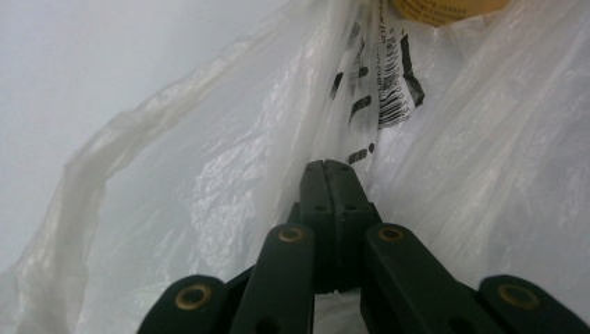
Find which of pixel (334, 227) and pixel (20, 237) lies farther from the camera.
pixel (20, 237)
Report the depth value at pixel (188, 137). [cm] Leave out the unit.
16.5
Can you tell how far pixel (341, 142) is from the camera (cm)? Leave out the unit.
14.7
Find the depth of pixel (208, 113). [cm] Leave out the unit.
16.3
